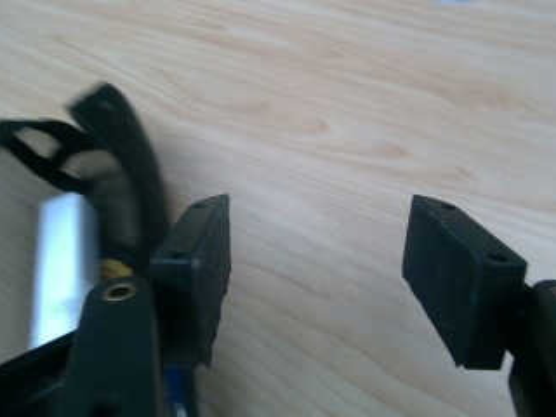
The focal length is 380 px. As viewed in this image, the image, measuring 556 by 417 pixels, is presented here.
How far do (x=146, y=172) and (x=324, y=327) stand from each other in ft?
0.360

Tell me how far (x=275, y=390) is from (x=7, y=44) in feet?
1.174

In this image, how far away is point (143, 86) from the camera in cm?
27.4

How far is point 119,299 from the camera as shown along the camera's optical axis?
0.223ft

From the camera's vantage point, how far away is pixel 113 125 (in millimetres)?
178

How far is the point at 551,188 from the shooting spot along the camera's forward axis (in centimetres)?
19.4

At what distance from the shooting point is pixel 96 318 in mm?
63

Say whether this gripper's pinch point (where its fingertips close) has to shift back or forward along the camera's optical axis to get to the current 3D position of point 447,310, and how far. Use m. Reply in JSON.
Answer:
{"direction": "back", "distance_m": 0.028}

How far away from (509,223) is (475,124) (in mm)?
66

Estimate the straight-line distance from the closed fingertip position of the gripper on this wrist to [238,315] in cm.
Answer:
8.9

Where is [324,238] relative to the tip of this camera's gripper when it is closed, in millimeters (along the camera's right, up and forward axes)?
(14, -9, 85)

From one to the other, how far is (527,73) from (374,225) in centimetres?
14.7

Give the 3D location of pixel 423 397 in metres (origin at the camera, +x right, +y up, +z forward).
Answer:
(0.061, -0.079, 0.156)

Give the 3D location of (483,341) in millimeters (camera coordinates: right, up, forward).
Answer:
(42, -27, 77)

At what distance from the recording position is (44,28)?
32.8 centimetres

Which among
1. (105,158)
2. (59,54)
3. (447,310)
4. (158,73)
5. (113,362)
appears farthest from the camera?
(59,54)

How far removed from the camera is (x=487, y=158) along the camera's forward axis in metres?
0.208

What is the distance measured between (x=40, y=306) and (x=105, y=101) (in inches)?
3.84

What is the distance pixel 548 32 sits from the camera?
251mm

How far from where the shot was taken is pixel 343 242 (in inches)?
7.67

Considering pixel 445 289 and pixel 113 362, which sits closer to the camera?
pixel 113 362

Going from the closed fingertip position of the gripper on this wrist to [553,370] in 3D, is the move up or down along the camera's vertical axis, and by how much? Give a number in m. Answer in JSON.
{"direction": "down", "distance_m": 0.019}

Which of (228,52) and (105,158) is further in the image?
(228,52)

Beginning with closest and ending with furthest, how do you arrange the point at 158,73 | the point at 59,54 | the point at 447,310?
the point at 447,310, the point at 158,73, the point at 59,54

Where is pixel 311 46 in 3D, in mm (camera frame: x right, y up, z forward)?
(25, 118, 272)

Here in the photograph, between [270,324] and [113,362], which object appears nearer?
[113,362]

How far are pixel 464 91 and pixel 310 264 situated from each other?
0.490 feet
